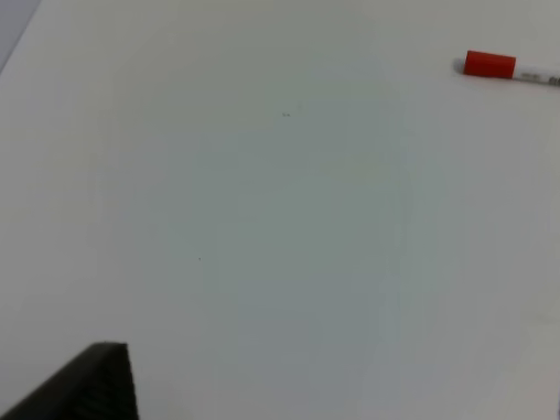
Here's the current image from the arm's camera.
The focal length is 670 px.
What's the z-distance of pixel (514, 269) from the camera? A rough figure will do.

41 centimeters or so.

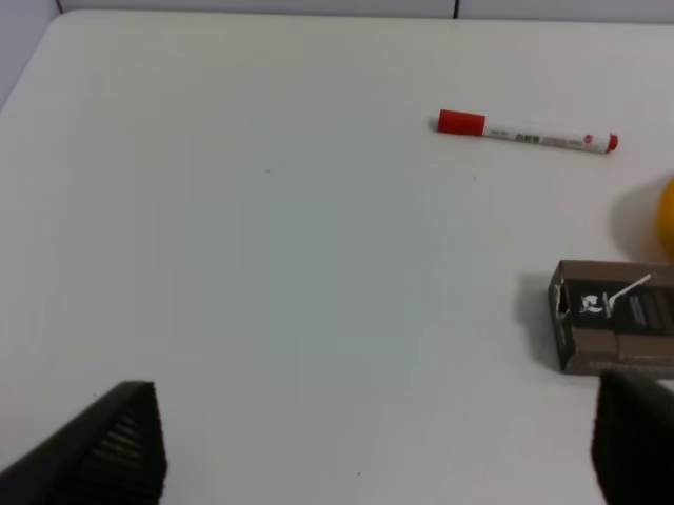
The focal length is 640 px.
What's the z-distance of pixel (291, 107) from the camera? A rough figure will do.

54 centimeters or so.

